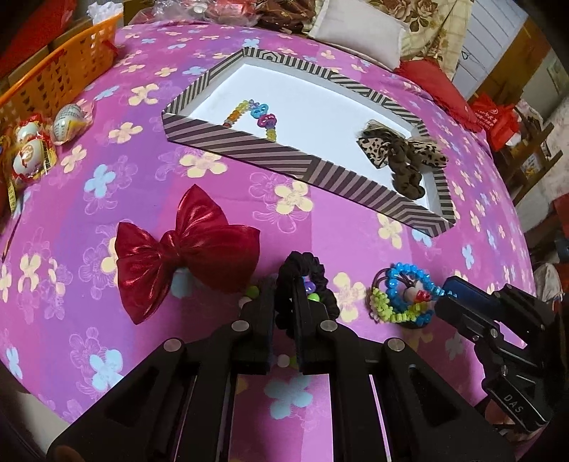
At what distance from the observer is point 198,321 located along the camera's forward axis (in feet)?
0.44

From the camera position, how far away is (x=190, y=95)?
188mm

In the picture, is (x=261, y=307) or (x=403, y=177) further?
(x=403, y=177)

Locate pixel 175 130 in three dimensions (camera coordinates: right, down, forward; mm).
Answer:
(-99, -97, 173)

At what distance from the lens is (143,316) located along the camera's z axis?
119 mm

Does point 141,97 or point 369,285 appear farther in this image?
point 141,97

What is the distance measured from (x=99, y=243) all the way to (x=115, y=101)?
21.9cm

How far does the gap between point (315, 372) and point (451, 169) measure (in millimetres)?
447

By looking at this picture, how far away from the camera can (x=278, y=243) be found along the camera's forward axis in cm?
17.4

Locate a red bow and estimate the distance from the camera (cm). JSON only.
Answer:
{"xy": [184, 245], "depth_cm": 13.4}

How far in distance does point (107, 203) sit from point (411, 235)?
309mm

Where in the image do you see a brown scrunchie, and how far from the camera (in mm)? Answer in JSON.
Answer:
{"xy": [401, 156], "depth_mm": 233}

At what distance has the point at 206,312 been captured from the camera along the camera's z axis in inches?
5.46

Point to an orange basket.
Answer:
(53, 78)

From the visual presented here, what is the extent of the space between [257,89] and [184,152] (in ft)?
0.50

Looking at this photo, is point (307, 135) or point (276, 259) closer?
point (276, 259)

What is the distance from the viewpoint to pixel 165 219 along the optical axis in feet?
0.52

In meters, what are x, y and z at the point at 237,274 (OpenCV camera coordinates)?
(-0.028, 0.026, 0.135)

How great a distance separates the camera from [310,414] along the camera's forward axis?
0.396ft

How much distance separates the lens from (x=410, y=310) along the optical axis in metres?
0.16

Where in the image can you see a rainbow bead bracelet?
(259, 117)

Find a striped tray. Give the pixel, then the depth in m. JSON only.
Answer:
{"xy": [248, 145], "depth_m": 0.176}
